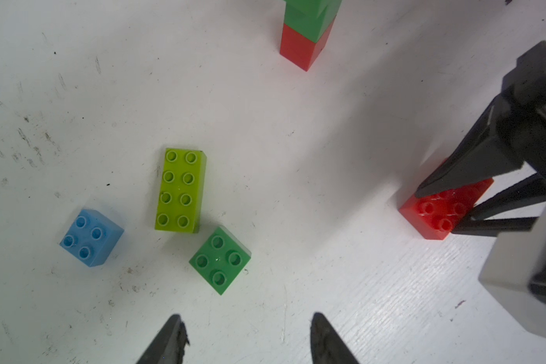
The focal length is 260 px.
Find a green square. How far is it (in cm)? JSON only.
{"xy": [220, 259], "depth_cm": 18.3}
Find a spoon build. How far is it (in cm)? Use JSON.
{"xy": [304, 1], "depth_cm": 16.5}
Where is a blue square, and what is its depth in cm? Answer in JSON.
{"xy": [91, 237], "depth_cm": 20.5}
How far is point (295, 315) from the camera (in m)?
0.211
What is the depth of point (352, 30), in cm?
25.4
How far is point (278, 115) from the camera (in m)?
0.241
